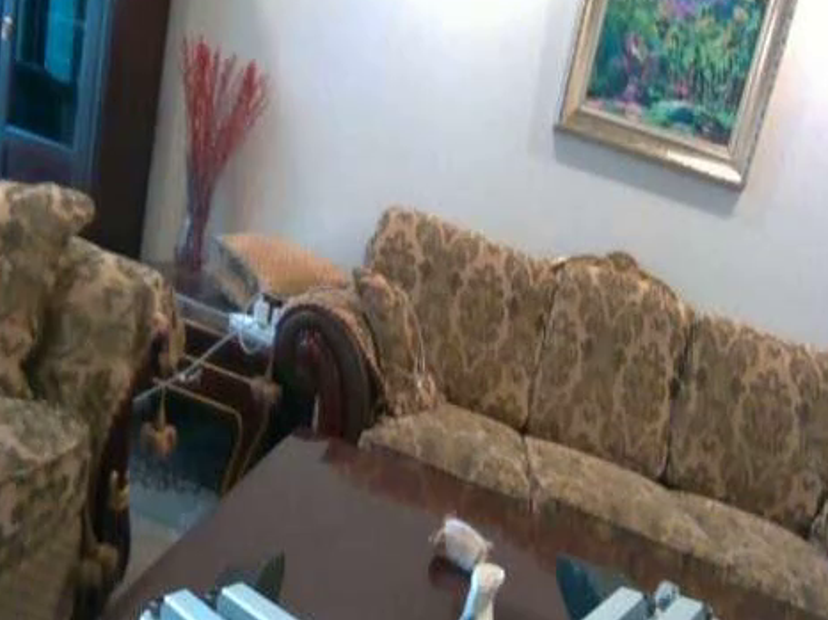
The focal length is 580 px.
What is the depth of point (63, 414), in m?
1.195
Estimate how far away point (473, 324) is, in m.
2.263
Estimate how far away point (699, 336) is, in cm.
220.4
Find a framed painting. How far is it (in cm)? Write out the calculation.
Position in the image: (683, 23)
Edges: (579, 23), (774, 78)
Size in the image = √((774 − 579)² + (78 − 23)²) = 203 px
True size ≈ 78.0 cm
Depth = focal length × true size ÷ size in the image = 580 × 78.0 ÷ 203 = 222.9 cm
